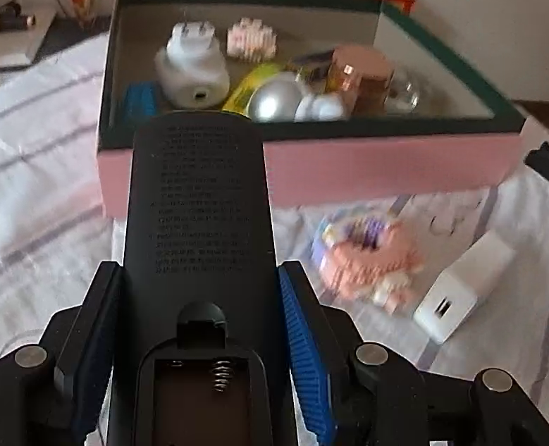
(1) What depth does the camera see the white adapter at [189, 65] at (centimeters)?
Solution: 27.8 cm.
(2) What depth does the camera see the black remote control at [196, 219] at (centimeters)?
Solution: 11.8 cm.
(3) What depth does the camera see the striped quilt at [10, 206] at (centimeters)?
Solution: 21.1 cm.
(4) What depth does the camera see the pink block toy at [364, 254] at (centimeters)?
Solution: 20.8 cm.
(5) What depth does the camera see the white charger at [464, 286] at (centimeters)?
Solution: 18.6 cm.
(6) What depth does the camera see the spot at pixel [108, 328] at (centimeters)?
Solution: 9.1 cm.
